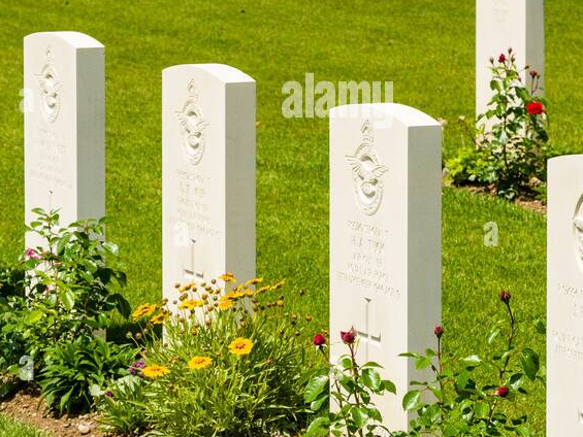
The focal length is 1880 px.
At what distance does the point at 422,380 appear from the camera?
6531mm

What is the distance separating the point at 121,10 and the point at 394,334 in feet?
29.0

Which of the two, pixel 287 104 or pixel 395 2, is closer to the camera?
pixel 287 104

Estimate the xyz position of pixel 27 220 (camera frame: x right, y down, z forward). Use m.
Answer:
(-1.26, 0.01, 9.05)

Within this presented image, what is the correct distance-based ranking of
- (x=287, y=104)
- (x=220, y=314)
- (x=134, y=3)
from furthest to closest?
(x=134, y=3), (x=287, y=104), (x=220, y=314)

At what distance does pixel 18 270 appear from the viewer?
26.3 ft

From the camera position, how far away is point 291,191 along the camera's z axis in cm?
1019

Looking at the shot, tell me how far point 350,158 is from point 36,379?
187cm

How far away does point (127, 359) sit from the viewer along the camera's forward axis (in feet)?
24.4

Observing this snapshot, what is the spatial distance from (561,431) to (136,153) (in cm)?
553

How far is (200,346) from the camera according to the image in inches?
271

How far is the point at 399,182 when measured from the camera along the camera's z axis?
624cm

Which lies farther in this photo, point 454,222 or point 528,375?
point 454,222

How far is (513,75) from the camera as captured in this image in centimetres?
1027

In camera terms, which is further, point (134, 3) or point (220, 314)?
point (134, 3)

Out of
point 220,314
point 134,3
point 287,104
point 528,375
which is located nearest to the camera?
point 528,375

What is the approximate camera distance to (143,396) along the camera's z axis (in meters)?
7.05

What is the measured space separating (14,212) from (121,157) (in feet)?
3.75

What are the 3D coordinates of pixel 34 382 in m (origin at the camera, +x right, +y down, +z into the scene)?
(-1.03, 0.66, 7.63)

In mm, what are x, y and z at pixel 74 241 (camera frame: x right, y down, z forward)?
(-872, 93, 7602)

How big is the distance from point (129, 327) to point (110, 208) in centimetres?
206

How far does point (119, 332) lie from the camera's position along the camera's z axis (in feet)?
25.9

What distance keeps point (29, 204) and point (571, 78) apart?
5466 mm
